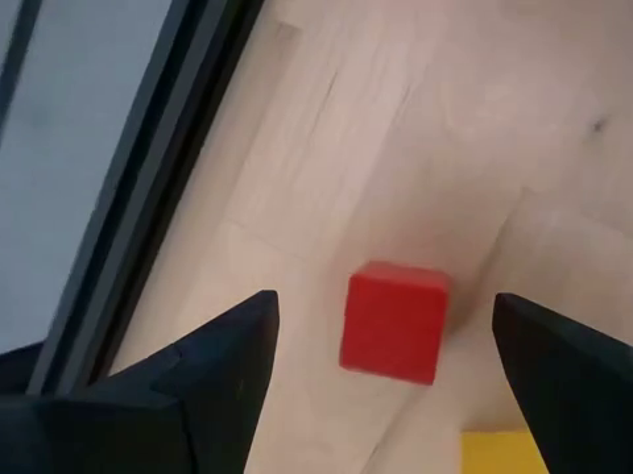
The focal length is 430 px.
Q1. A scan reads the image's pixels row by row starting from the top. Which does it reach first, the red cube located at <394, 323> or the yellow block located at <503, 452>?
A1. The red cube.

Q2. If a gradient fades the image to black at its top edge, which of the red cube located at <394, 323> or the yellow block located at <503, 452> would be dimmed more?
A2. The red cube.

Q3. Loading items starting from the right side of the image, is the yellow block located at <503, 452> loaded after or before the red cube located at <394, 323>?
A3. Before.

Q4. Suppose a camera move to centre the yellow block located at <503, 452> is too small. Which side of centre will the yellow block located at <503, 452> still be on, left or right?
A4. Right.

